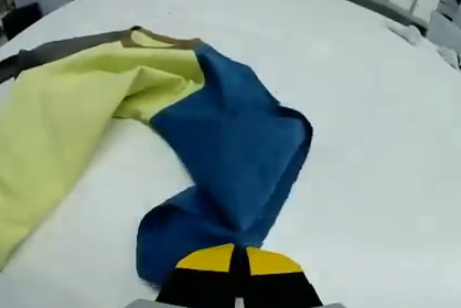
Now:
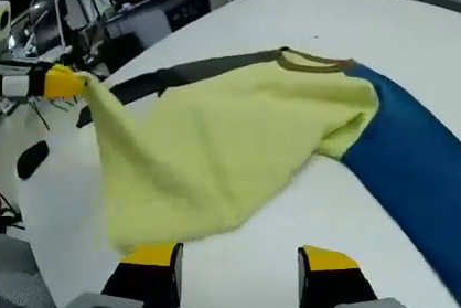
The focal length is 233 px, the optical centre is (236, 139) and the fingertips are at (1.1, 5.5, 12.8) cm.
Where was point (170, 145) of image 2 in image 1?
[5, 130]
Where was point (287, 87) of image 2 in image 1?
[118, 64]
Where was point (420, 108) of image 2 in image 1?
[251, 80]
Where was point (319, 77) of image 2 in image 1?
[150, 57]
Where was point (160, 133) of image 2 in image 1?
[4, 119]
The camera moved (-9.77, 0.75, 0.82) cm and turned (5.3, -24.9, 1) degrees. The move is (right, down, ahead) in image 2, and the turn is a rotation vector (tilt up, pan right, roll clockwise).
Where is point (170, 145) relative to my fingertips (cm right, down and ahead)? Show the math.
In image 1: (5, 130)
Lens distortion: too large to triangulate
Depth by eye ≈ 27.8 cm
Right of the camera ≈ -8.1 cm
Down from the camera ≈ 0.7 cm
Offset = (right, down, depth) − fingertips = (-8.1, 0.7, 27.8) − (1.1, 5.5, 12.8) = (-9.2, -4.8, 15.0) cm
Between the fingers? no
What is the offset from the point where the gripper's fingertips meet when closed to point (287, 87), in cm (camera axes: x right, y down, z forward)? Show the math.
In image 1: (118, 64)
Lens distortion: too large to triangulate
Depth by eye ≈ 29.7 cm
Right of the camera ≈ 6.7 cm
Down from the camera ≈ -6.8 cm
Offset = (right, down, depth) − fingertips = (6.7, -6.8, 29.7) − (1.1, 5.5, 12.8) = (5.6, -12.3, 16.9) cm
Between the fingers? no
